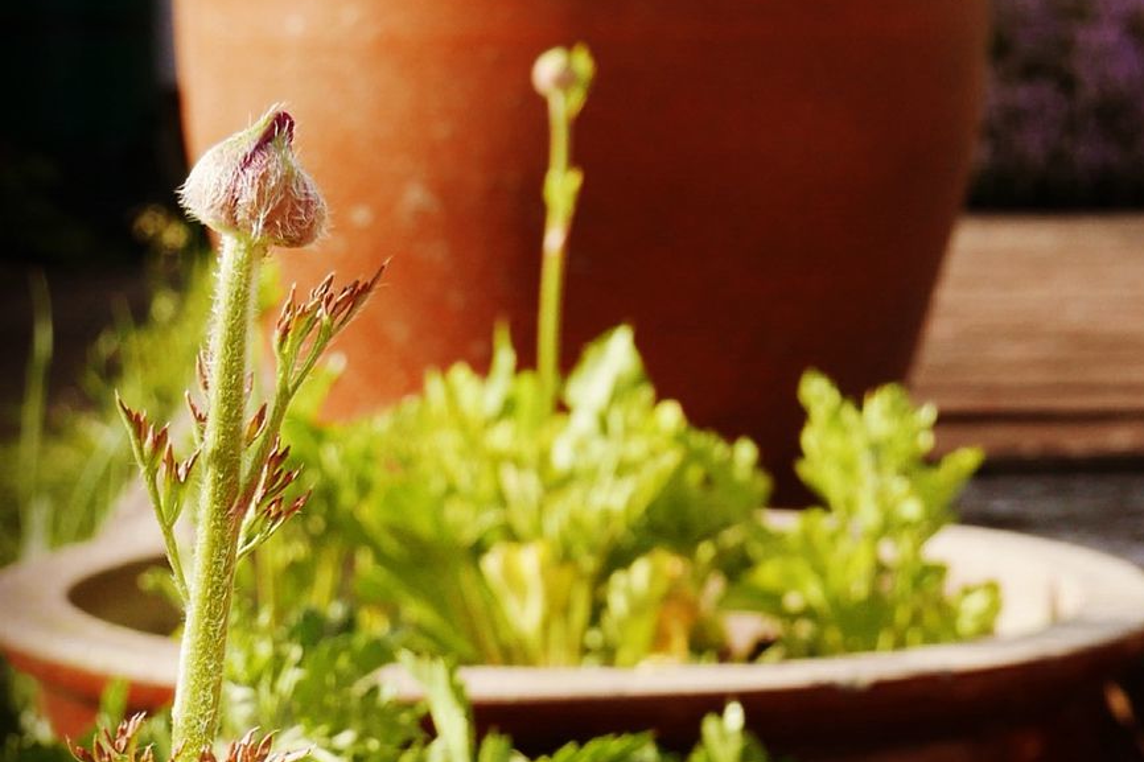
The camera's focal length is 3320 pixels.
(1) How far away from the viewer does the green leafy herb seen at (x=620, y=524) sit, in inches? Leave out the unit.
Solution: 46.1
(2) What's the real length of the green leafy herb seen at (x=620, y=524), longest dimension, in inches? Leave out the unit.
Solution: 10.4
